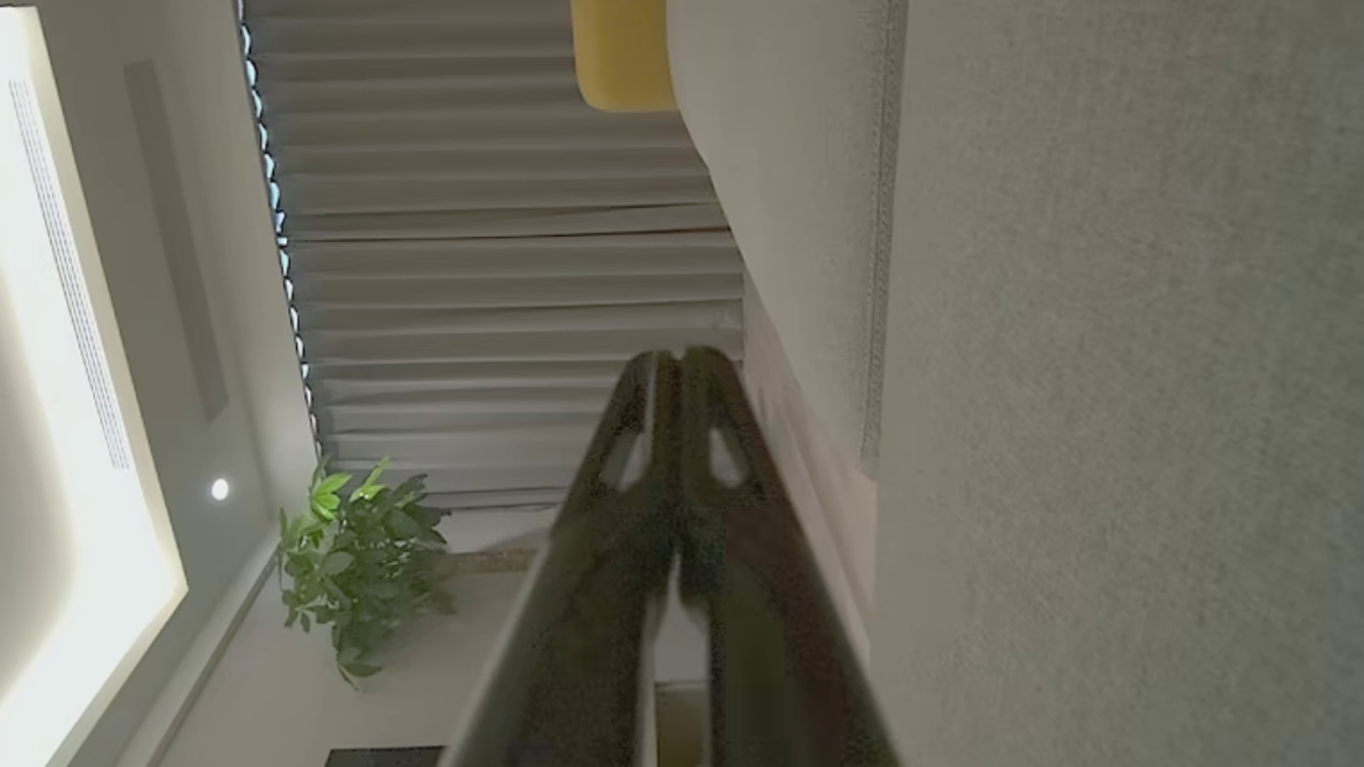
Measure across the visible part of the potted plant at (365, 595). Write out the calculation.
Physical size ≈ 70.0 cm
Edge pixels: (354, 490), (374, 671)
Size in pixels = sqrt((374 - 354)^2 + (671 - 490)^2) = 182 px
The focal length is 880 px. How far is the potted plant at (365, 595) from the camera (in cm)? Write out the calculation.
Depth = focal length * physical size / size in pixels = 880 * 70.0 / 182 = 338.5 cm
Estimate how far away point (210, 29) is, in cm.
346.1
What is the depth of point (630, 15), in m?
2.71
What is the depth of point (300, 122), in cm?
365.6
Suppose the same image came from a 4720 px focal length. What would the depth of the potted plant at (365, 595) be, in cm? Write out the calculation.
Depth = focal length * physical size / size in pixels = 4720 * 70.0 / 182 = 1815.4 cm
